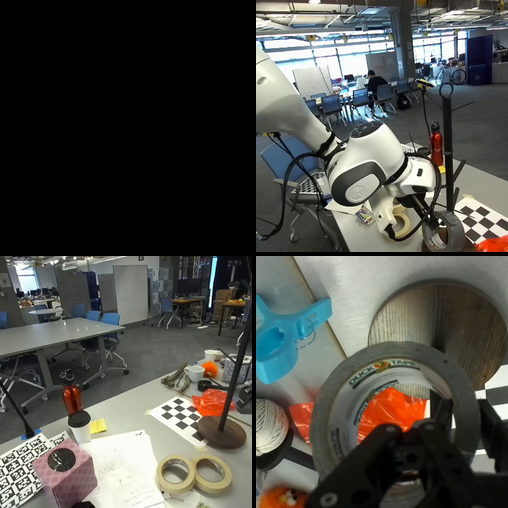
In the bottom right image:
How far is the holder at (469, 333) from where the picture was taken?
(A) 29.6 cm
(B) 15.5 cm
(A) 29.6 cm
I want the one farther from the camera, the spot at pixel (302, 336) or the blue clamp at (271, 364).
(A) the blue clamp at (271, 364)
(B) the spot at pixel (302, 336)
(B) the spot at pixel (302, 336)
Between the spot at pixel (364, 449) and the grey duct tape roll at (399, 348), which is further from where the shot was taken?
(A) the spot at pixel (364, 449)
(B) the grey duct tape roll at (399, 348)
(B) the grey duct tape roll at (399, 348)
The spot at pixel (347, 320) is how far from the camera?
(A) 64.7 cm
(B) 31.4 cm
(B) 31.4 cm
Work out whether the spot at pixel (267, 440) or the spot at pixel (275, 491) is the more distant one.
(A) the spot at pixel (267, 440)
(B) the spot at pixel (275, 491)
(B) the spot at pixel (275, 491)
